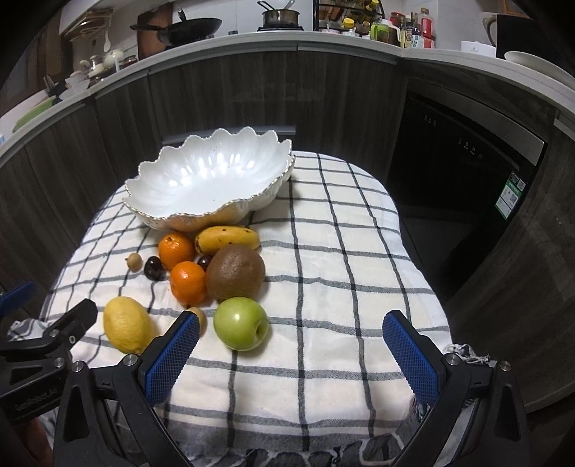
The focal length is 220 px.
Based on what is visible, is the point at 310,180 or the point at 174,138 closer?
the point at 310,180

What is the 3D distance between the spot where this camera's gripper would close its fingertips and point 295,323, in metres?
0.09

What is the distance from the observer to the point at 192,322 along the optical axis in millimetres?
99

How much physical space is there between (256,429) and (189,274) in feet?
0.52

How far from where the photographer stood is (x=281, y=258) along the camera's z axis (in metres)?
0.27

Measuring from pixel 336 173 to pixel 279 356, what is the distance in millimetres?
349

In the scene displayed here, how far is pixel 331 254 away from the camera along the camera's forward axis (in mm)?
275

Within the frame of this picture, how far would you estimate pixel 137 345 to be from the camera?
5.99 inches

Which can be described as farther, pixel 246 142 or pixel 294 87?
pixel 294 87

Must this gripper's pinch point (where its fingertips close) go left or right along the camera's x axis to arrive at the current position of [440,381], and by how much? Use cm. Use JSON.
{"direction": "right", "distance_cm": 5.0}

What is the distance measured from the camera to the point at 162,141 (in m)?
0.79

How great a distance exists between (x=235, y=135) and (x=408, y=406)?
0.52 metres

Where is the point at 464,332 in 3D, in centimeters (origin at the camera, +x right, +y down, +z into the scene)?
(40.6, 20.0, 37.2)

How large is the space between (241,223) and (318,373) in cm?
22.0

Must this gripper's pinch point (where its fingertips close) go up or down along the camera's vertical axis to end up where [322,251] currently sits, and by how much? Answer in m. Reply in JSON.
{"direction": "up", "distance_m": 0.031}

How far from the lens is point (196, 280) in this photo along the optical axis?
0.674 feet

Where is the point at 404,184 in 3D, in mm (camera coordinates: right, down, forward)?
(422, -236, 731)

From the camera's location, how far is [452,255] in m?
0.46

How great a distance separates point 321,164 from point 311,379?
0.40m

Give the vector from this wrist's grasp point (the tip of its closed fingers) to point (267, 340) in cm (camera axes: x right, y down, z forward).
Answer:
(-2.3, 5.3, 7.0)

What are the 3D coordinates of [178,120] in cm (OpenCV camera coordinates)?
(-46.8, -52.8, 72.7)

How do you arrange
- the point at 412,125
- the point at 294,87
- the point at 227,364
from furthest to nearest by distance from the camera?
the point at 294,87
the point at 412,125
the point at 227,364

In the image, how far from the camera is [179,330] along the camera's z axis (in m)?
0.09

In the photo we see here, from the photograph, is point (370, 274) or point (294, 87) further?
point (294, 87)

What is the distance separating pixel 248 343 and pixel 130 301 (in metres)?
0.12

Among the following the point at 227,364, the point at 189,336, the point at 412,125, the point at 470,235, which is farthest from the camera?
the point at 412,125

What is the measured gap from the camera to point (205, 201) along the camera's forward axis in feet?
1.12
